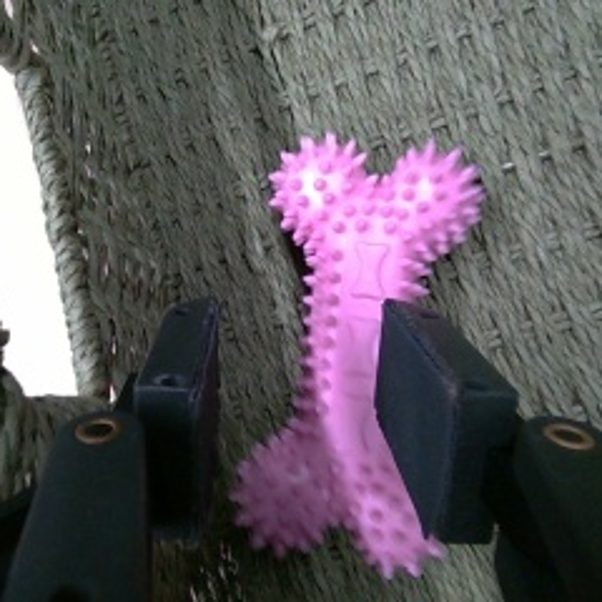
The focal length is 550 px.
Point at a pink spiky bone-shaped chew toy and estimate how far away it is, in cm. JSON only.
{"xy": [372, 224], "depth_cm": 15.0}
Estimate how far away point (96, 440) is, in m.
0.066
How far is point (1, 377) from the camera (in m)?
0.087
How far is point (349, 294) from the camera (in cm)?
14.5
